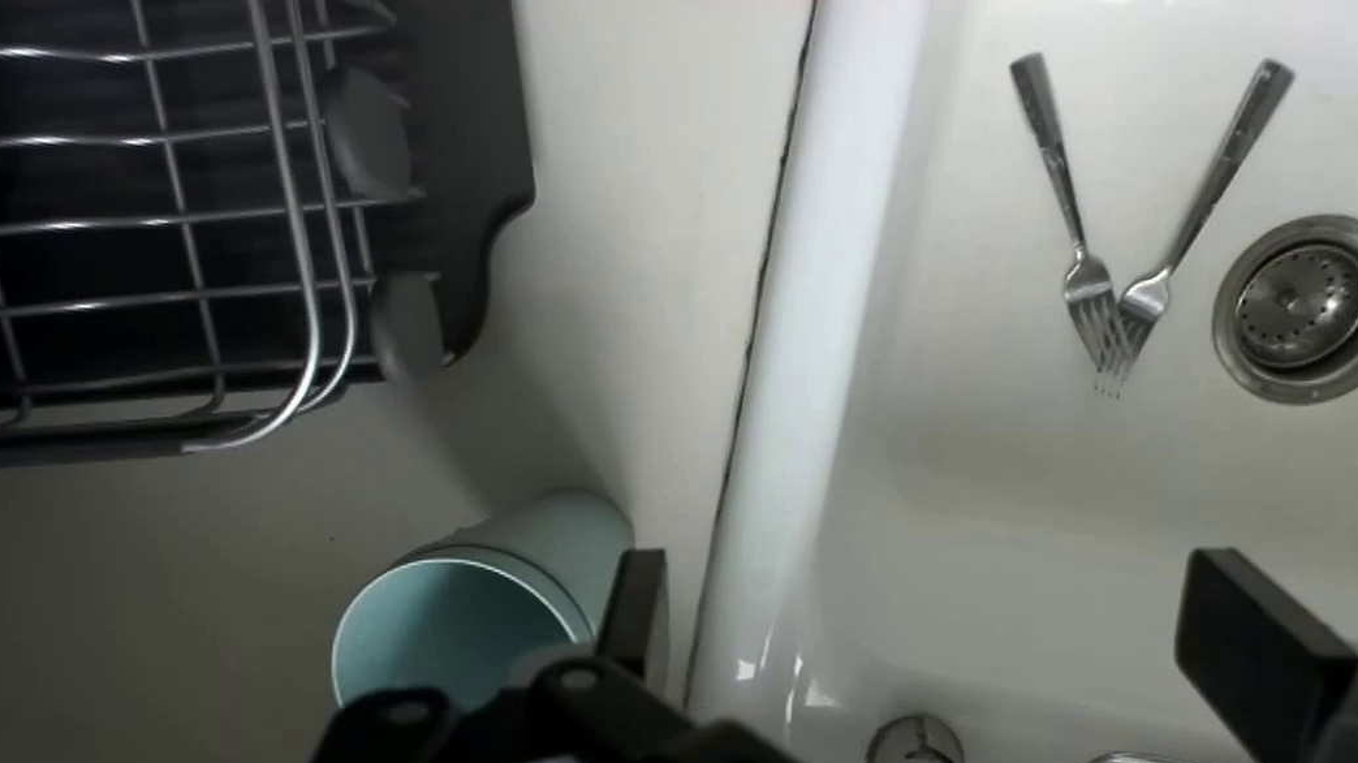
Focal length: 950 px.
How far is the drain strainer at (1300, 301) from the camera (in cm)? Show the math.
True span ≈ 7.0 cm
Edges: (1275, 257), (1329, 353)
Span in pixels = √((1329 - 1275)² + (353 - 257)²) = 110 px
Distance = focal length × true span / span in pixels = 950 × 7.0 / 110 = 60.5 cm
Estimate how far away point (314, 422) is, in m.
0.448
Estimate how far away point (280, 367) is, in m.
0.396
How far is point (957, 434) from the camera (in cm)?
60.1
